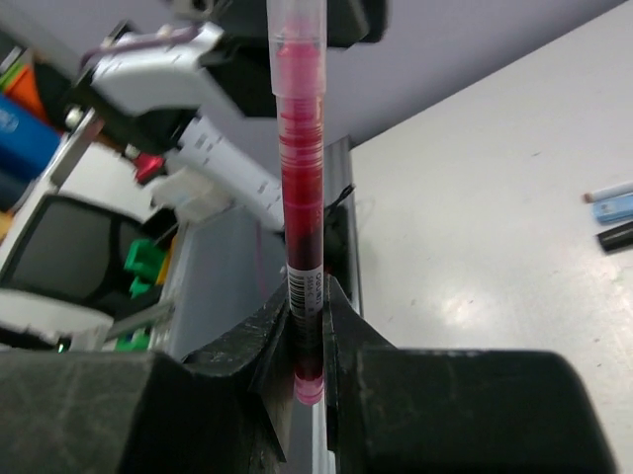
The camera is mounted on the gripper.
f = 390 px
Give the depth of the surface at (x=144, y=223) relative to the camera. Measure in meters. Format: JSON
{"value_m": 1.514}
How far is it from the surface at (x=22, y=286) over to the surface at (x=317, y=317)? Measure in meters. Format: JSON
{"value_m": 1.488}
How much depth separates the surface at (x=317, y=317) from the surface at (x=200, y=292)? Measure in meters. Format: JSON
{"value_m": 0.815}
i need the depth for the surface at (x=244, y=61)
Measure in meters. Format: JSON
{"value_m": 0.246}
Let me know the depth of the surface at (x=22, y=286). Measure in meters. Format: JSON
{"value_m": 1.225}
Based on this photo, what's the distance between the surface at (x=144, y=223) and the surface at (x=200, y=292)? Measure in meters. Format: JSON
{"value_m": 0.748}
